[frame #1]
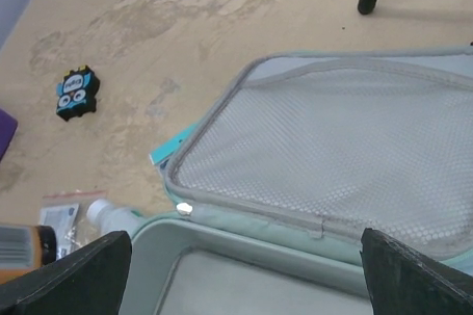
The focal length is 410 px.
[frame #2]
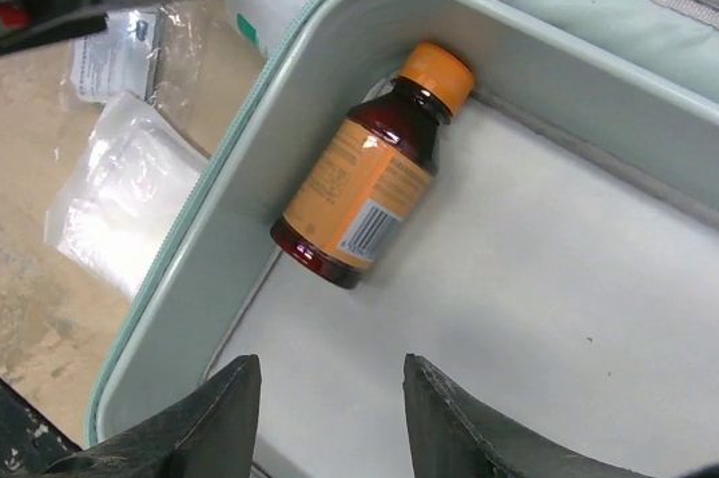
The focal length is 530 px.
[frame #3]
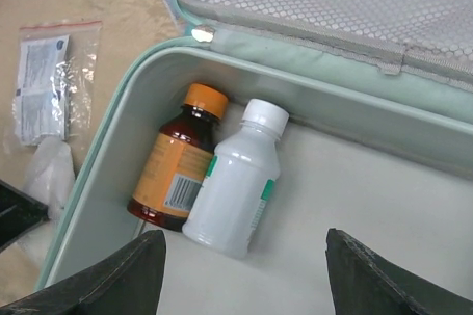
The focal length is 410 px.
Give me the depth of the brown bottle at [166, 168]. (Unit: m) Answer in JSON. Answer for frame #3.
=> {"result_m": 0.266}
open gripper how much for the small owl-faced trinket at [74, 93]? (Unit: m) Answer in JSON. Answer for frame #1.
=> {"result_m": 0.054}
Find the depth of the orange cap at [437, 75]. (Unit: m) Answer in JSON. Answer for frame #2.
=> {"result_m": 0.201}
